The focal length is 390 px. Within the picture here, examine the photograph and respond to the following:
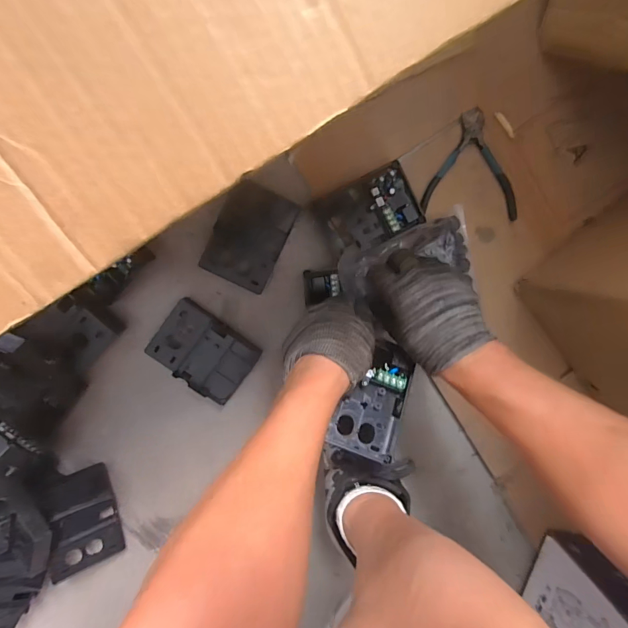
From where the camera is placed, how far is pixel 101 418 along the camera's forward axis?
1.713ft

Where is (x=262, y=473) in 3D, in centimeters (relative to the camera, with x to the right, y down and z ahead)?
(-3.3, 10.3, 25.4)

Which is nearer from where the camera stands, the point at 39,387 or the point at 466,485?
the point at 39,387

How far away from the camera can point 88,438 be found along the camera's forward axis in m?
0.520

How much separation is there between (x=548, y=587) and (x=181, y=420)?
1.880 ft

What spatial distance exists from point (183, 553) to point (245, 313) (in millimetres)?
327

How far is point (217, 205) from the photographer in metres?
0.466

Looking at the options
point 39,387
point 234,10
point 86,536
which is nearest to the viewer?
point 234,10

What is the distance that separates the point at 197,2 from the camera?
0.155 meters

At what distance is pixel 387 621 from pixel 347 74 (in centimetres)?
26.7

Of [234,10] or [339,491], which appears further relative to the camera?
[339,491]

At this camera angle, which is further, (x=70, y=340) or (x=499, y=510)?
(x=499, y=510)

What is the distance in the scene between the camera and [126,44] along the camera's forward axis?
0.157 m

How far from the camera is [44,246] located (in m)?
0.173

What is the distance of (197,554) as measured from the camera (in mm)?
205

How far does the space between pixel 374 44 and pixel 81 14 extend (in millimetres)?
116

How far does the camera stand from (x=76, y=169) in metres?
0.166

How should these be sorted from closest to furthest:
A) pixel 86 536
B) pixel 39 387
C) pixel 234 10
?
pixel 234 10 → pixel 39 387 → pixel 86 536

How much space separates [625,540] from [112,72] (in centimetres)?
39.7

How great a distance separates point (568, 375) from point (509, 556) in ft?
0.953

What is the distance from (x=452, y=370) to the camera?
0.375m

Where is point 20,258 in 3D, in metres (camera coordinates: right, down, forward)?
(-0.129, -0.024, 0.173)

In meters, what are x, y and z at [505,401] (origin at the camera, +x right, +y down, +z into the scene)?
(0.164, 0.075, 0.336)
